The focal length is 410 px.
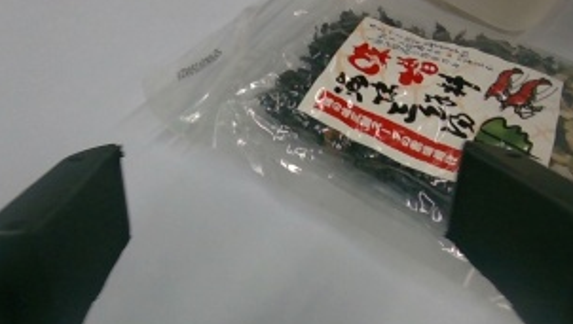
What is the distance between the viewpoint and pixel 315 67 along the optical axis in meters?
0.239

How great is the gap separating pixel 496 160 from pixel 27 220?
8.9cm

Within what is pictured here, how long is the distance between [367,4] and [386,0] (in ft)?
0.059

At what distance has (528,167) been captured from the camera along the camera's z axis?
8.5 centimetres

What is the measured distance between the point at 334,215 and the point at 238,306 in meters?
0.065

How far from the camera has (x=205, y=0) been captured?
0.297m

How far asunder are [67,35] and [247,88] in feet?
0.432

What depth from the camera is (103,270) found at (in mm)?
82

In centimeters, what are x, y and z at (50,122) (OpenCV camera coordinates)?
(-13.0, -2.2, 21.9)

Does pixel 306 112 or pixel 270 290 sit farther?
pixel 306 112

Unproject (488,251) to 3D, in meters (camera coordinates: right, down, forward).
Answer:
(0.043, 0.019, 0.089)

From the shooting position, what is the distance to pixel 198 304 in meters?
0.171

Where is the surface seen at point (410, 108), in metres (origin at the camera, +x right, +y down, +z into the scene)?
(0.065, -0.028, 0.223)

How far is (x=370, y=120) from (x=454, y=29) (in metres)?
0.111

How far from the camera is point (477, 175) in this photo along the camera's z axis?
0.091 meters

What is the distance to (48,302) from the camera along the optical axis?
0.064 metres

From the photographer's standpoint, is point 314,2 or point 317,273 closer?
point 317,273

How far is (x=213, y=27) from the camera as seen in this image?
280 millimetres

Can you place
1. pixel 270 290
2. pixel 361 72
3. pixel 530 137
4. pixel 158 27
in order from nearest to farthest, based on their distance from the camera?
pixel 270 290 → pixel 530 137 → pixel 361 72 → pixel 158 27

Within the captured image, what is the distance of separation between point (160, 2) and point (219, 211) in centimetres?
17.4

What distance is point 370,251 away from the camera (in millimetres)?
194

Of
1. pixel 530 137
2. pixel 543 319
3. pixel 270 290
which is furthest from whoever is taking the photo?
pixel 530 137

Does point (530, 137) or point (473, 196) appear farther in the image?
point (530, 137)
